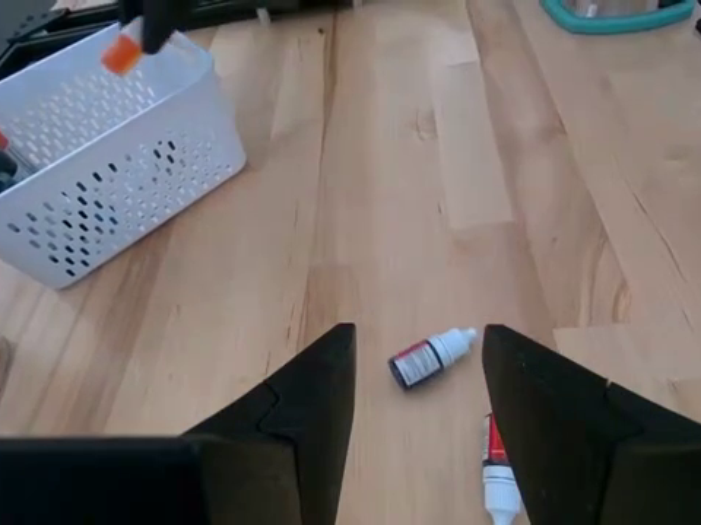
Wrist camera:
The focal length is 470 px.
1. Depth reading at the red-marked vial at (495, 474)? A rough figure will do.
approx. 20 cm
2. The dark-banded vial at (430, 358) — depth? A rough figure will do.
approx. 24 cm
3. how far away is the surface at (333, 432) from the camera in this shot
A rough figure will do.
approx. 8 cm
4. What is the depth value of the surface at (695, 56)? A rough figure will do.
approx. 35 cm
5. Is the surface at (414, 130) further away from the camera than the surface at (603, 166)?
yes
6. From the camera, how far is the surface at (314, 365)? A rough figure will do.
approx. 8 cm
